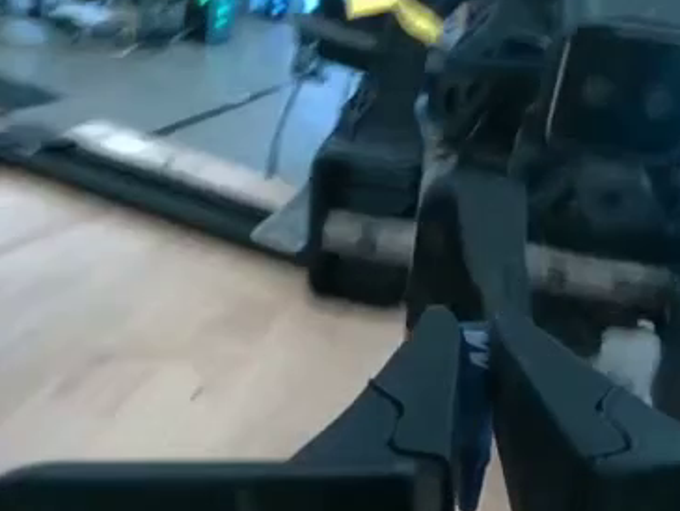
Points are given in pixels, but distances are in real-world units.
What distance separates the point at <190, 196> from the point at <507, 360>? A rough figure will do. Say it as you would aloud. fifty-nine centimetres
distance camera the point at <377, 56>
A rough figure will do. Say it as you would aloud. fifty-one centimetres
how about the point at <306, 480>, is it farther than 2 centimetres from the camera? yes
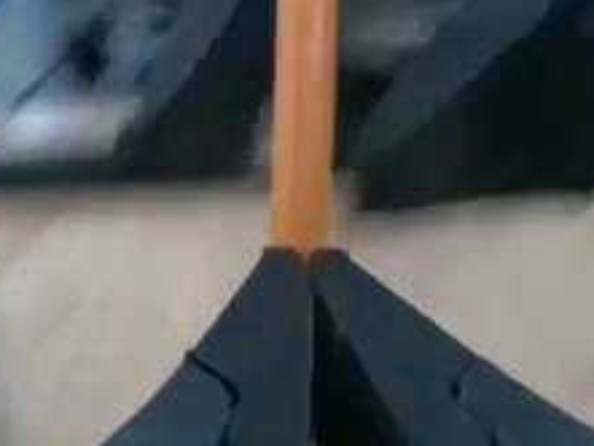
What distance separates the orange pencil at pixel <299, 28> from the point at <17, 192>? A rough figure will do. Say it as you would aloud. fifty-nine centimetres
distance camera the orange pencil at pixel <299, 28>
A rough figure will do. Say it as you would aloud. eleven centimetres
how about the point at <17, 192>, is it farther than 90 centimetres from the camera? no
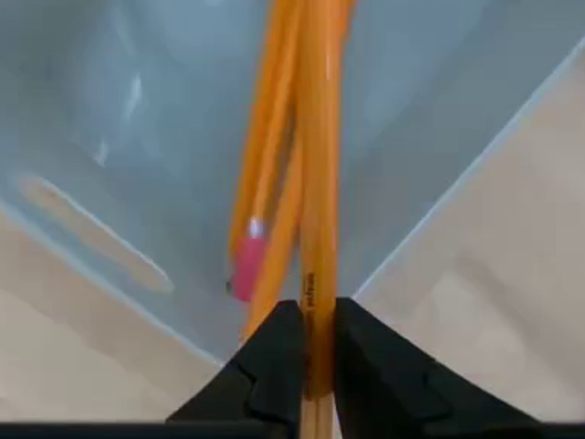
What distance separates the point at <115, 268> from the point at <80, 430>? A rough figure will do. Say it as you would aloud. nineteen centimetres
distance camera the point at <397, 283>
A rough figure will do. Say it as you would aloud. twenty-three centimetres
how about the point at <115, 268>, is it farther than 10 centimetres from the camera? yes
